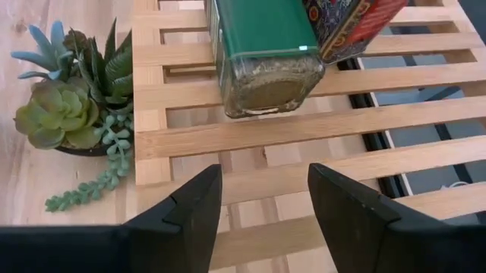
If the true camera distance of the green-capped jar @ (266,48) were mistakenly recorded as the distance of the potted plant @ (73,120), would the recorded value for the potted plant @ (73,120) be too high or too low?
too low
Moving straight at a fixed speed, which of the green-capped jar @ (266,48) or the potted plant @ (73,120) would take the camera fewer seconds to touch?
the green-capped jar
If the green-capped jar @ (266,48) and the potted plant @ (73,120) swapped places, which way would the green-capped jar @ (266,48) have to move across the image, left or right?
left
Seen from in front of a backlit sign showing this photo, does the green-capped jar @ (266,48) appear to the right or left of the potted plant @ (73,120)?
right
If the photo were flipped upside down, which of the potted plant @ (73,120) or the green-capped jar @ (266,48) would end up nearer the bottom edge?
the green-capped jar
